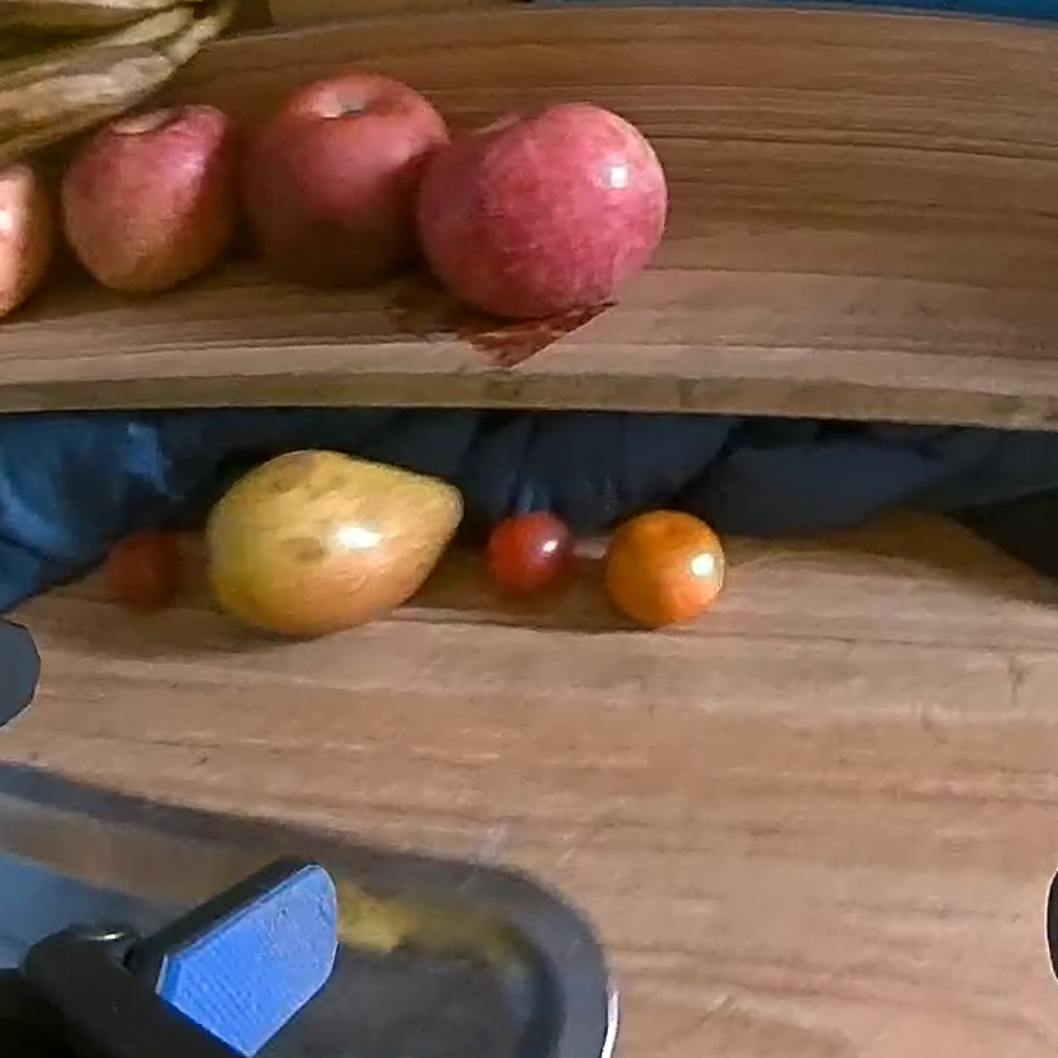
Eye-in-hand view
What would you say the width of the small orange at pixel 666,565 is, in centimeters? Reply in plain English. The real width of the small orange at pixel 666,565 is roughly 3.3 centimeters.
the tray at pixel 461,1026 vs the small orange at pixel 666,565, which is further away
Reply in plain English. Given the tray at pixel 461,1026 and the small orange at pixel 666,565, the farther one from the lens is the small orange.
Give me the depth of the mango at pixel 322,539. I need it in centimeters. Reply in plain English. The distance from the camera to the mango at pixel 322,539 is 27.9 centimeters.
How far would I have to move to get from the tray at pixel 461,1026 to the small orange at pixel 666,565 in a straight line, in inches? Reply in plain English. From the tray at pixel 461,1026 to the small orange at pixel 666,565 it is 5.2 inches.
